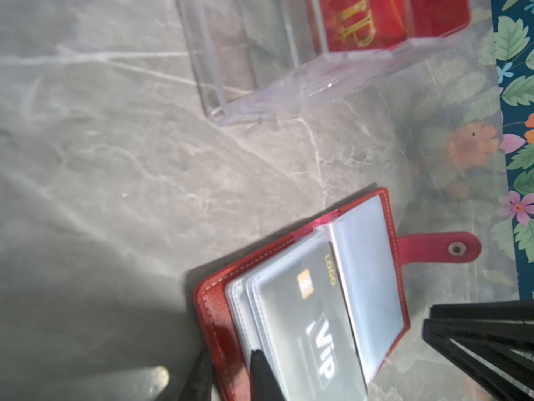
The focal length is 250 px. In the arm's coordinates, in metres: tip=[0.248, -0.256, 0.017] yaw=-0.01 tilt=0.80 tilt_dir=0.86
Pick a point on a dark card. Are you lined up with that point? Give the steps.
Dark card: at (314, 325)
Spot straight below the gripper: (224, 361)
Error right in the picture ≈ 0.049 m
Error up in the picture ≈ 0.006 m
Picture right, in the arm's axes = (cos(yaw), sin(yaw)) = (cos(-0.01), sin(-0.01)) = (1.000, -0.010)
Picture up, in the arm's axes = (-sin(yaw), cos(yaw)) = (0.010, 1.000)
Move = error right · picture right + error up · picture up = 0.049 · (1.000, -0.010) + 0.006 · (0.010, 1.000) = (0.049, 0.006) m
Goal = tip + move = (0.248, -0.256) + (0.049, 0.006) = (0.297, -0.250) m
Distance to move = √(0.049² + 0.006²) = 0.049 m
Lined up (within 0.02 m)? 0.049 ≥ 0.02, so no
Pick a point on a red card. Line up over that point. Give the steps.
Red card: at (390, 23)
Spot straight below the gripper: (224, 361)
Error right in the picture ≈ 0.050 m
Error up in the picture ≈ 0.127 m
Picture right, in the arm's axes = (cos(yaw), sin(yaw)) = (cos(-0.01), sin(-0.01)) = (1.000, -0.010)
Picture up, in the arm's axes = (-sin(yaw), cos(yaw)) = (0.010, 1.000)
Move = error right · picture right + error up · picture up = 0.050 · (1.000, -0.010) + 0.127 · (0.010, 1.000) = (0.051, 0.127) m
Goal = tip + move = (0.248, -0.256) + (0.051, 0.127) = (0.299, -0.129) m
Distance to move = √(0.051² + 0.127²) = 0.137 m
Already lined up (within 0.02 m)? 0.137 ≥ 0.02, so no
